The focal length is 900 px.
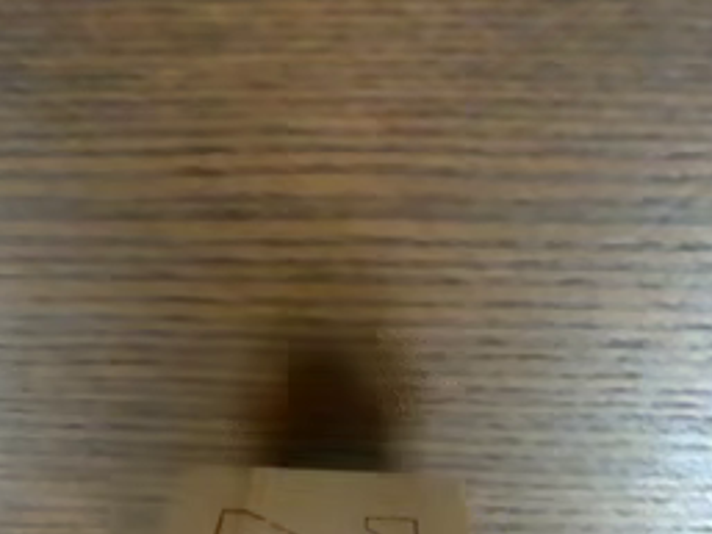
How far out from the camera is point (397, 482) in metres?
0.095

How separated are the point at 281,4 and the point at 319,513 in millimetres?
49

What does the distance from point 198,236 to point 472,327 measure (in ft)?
0.103

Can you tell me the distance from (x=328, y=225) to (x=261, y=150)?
10 mm

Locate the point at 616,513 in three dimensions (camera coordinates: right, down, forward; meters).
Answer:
(0.031, 0.030, 0.110)

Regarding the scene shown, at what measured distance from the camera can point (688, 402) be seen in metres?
0.104

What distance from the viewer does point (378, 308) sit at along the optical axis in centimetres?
9.8

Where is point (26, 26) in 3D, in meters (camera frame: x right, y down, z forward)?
(-0.032, -0.023, 0.085)

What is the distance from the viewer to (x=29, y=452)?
10.5 centimetres

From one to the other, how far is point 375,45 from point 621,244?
0.109ft

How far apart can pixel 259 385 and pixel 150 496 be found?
2.1 cm

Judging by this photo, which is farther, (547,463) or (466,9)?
(547,463)

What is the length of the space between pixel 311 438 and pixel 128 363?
0.023 metres

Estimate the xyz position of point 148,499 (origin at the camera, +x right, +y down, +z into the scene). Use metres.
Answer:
(-0.026, 0.029, 0.108)

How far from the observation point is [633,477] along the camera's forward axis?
108 mm

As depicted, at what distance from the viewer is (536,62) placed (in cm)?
8.8

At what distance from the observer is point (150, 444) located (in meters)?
0.105

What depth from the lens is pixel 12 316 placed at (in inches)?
3.85

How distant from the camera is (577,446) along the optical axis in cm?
10.6
